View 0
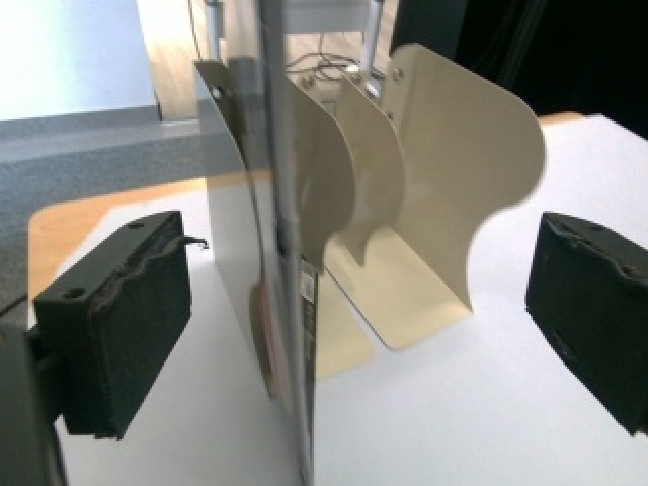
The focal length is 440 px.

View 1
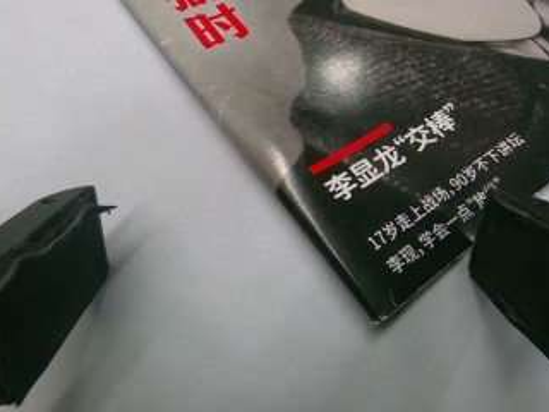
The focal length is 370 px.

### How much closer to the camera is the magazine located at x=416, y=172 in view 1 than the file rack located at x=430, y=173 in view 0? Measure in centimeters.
25.0

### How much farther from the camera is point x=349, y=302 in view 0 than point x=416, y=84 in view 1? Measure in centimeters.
23.4

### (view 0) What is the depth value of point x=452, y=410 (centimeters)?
29.7

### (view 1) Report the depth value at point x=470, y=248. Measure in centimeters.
10.0

